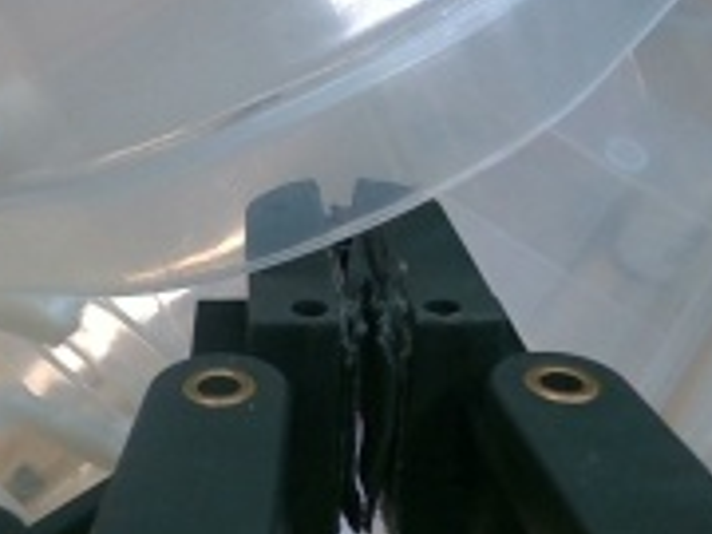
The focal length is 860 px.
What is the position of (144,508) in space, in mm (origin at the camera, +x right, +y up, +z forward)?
(-15, -17, 61)

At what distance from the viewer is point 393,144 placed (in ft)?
0.364

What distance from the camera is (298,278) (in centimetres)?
9.4

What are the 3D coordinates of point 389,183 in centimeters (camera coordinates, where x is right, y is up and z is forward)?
(0.4, 1.1, 11.2)

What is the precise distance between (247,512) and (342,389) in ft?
0.089

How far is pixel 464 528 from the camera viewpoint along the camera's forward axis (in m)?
0.087

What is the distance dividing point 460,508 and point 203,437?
0.100 feet

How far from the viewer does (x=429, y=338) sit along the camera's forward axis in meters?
0.084

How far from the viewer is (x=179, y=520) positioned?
0.197ft

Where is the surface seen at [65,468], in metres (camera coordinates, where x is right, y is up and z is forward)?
(-0.098, -0.068, 0.281)

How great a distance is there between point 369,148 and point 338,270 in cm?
1.9

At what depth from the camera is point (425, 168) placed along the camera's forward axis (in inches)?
4.43

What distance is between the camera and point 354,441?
93 millimetres

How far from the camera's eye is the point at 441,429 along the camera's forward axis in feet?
0.281

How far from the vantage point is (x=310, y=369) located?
8.6 cm
